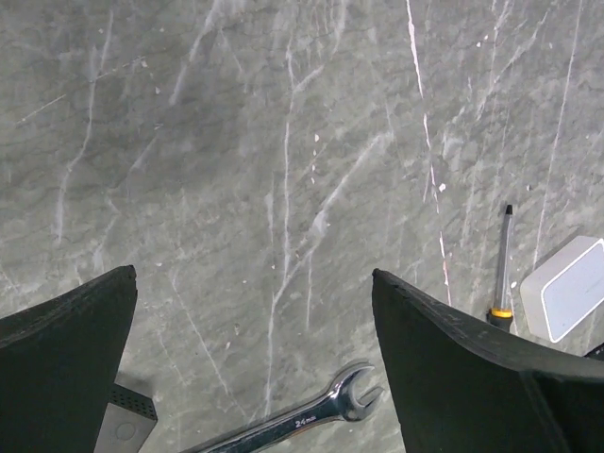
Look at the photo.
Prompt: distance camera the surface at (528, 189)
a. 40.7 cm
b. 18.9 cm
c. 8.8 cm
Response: a. 40.7 cm

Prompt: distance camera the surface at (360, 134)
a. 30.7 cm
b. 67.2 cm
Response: a. 30.7 cm

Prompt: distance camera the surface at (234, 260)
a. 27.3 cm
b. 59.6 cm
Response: a. 27.3 cm

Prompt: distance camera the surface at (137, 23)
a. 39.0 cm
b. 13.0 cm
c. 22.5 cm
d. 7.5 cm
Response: c. 22.5 cm

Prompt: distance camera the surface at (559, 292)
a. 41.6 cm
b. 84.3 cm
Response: a. 41.6 cm

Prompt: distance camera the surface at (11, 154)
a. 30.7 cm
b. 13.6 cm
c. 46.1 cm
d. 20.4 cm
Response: d. 20.4 cm

